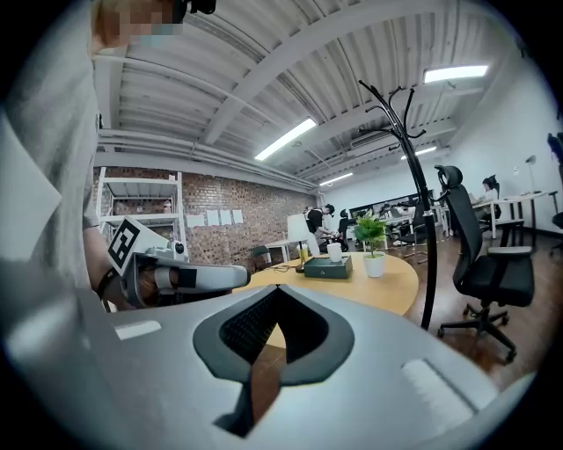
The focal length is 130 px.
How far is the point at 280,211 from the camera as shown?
3931 mm

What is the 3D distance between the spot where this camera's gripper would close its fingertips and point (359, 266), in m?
0.77

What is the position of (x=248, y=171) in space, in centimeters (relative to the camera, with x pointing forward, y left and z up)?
(320.7, 79.5, 123.2)

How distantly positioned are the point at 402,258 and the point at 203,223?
150.61 inches

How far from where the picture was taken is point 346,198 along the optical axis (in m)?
5.08

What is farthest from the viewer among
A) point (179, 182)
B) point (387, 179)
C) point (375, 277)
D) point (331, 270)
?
point (387, 179)

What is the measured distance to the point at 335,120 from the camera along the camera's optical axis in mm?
2138

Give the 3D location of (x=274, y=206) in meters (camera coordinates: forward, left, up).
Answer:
(3.794, 0.152, 0.396)

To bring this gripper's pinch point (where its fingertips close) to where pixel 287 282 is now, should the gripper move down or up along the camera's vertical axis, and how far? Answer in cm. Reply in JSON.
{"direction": "down", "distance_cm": 29.8}

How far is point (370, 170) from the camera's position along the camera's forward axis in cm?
432.4

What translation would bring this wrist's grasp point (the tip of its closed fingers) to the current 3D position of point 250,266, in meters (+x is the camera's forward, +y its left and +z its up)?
(2.672, 0.641, -0.944)

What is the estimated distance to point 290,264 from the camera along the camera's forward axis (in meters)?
1.08

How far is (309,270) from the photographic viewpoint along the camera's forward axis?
718 millimetres

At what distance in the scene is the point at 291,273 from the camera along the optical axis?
2.795 feet

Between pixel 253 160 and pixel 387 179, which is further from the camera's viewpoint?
pixel 387 179

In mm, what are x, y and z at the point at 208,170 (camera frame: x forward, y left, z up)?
(2399, 1440, 997)

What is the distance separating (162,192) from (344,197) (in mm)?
5620

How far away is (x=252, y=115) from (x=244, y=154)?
1180 millimetres

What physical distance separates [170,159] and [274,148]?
185.2 centimetres

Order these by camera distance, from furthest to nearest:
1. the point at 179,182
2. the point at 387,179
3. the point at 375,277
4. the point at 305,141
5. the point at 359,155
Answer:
the point at 387,179 → the point at 359,155 → the point at 305,141 → the point at 179,182 → the point at 375,277

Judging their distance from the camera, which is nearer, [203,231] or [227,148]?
[203,231]

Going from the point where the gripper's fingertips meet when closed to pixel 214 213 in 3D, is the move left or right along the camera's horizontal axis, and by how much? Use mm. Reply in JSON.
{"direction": "left", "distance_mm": 1238}

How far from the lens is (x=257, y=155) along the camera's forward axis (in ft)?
7.11

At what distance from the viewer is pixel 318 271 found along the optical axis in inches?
26.81

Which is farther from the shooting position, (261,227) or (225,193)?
(261,227)

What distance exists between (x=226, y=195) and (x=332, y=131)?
8.191ft

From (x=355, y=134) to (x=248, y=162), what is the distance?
2697mm
